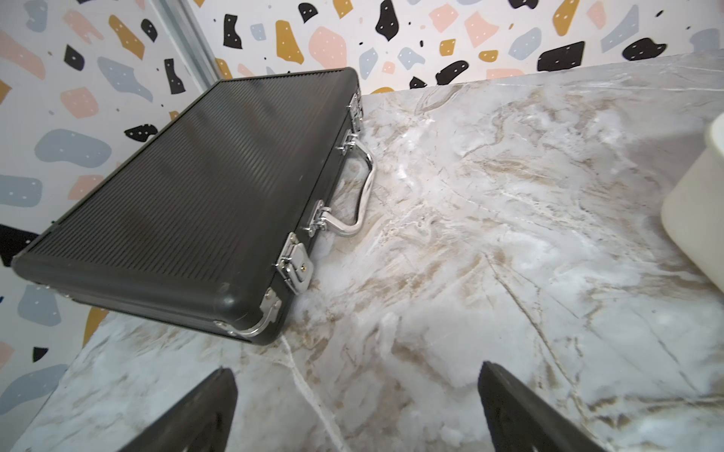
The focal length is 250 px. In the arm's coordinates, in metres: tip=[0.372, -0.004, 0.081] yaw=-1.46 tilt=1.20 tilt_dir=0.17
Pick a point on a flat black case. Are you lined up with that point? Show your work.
Flat black case: pixel (188, 203)
Where the gripper would land if lowered straight down: (376, 414)
Offset right in the picture ≈ -0.131 m
Offset up in the picture ≈ 0.119 m
Picture right, in the arm's axes = (cos(yaw), sin(yaw)) = (cos(-1.46), sin(-1.46)) = (0.111, -0.994)
Picture up, in the arm's axes = (-sin(yaw), cos(yaw)) = (0.994, 0.111)
Move = offset right · picture right + offset up · picture up = -0.131 · (0.111, -0.994) + 0.119 · (0.994, 0.111) = (0.104, 0.143) m
New position = tip + move = (0.372, -0.004) + (0.104, 0.143) = (0.476, 0.139) m
Distance to move = √(0.104² + 0.143²) = 0.177 m
Lined up (within 0.02 m)? 0.177 ≥ 0.02, so no
